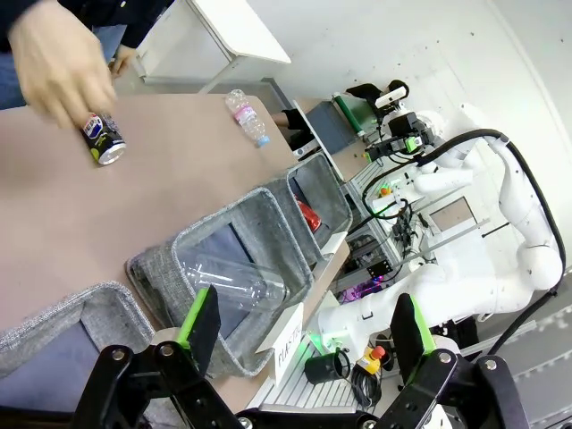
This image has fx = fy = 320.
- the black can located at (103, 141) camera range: 0.44 m
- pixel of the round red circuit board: no round red circuit board in view
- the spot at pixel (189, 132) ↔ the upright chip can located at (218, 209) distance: not in the image
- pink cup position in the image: not in view
